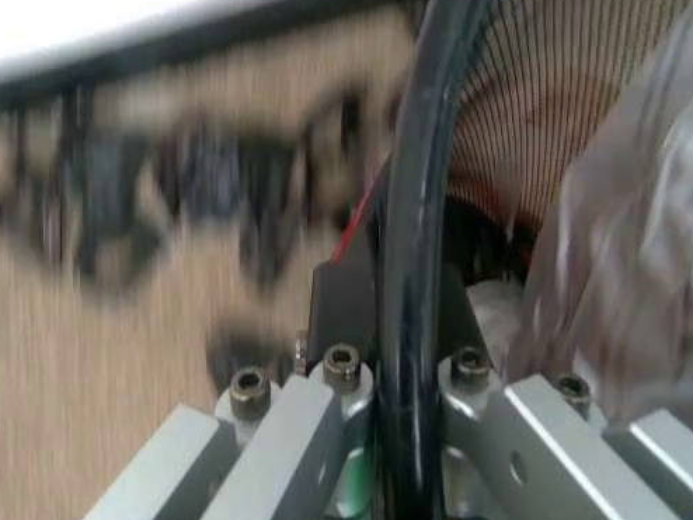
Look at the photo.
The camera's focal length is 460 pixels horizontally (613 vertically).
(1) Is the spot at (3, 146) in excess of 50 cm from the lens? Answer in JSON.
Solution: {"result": false}
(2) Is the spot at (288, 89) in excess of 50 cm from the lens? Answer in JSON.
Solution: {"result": false}
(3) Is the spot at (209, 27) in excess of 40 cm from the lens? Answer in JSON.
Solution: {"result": false}
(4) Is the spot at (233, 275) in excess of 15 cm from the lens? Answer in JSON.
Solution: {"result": true}
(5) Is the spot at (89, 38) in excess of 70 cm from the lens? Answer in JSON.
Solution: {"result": false}
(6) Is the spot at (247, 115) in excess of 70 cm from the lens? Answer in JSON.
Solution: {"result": false}
